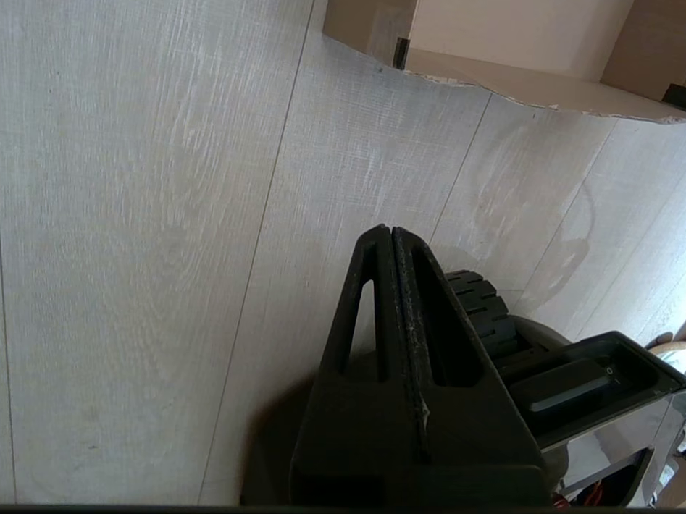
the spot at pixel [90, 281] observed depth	37 cm
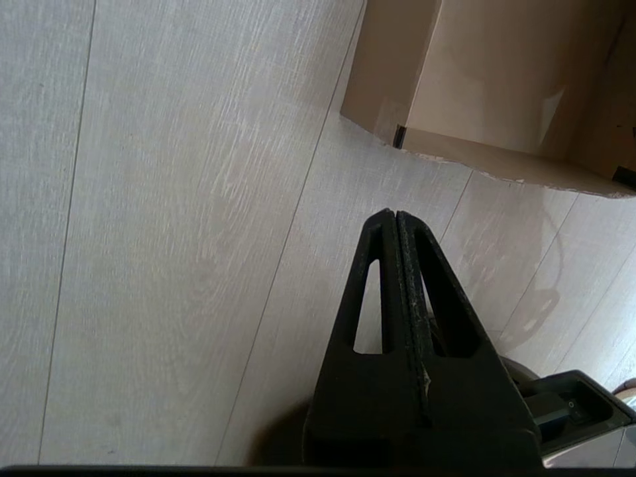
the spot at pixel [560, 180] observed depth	40 cm
